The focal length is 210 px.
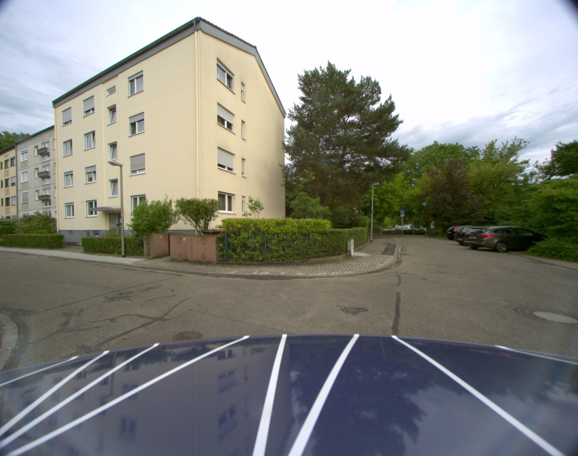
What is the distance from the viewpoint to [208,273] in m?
7.13

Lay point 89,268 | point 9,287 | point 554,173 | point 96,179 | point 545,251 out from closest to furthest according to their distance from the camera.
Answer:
point 9,287
point 89,268
point 545,251
point 96,179
point 554,173

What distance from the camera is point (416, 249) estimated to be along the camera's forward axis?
14.9 metres

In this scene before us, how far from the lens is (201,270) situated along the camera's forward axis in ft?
24.9

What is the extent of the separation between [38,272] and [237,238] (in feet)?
24.0

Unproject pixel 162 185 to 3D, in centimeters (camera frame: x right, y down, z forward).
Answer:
(-801, -267, 1328)

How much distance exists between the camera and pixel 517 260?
1042 centimetres

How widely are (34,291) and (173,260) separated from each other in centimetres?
376

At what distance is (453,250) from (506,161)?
86.1 ft

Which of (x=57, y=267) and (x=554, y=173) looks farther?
(x=554, y=173)

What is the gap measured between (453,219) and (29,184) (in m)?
52.7

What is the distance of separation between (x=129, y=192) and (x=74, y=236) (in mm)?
6263

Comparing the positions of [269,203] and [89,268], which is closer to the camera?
[89,268]

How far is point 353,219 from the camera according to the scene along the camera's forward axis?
704 inches

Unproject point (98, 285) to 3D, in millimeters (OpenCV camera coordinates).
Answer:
(-5501, 1652, 6028)

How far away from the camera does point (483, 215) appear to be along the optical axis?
79.2 ft

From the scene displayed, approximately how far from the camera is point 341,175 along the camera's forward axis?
1642cm

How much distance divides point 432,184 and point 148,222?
29667 millimetres

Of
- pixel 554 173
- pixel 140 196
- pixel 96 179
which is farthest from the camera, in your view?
pixel 554 173

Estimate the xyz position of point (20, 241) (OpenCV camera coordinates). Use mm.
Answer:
(-20119, 1051, 15486)

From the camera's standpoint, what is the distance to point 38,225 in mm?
18707

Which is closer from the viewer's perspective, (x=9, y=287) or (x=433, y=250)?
(x=9, y=287)

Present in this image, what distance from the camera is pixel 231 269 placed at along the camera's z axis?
7.58 meters
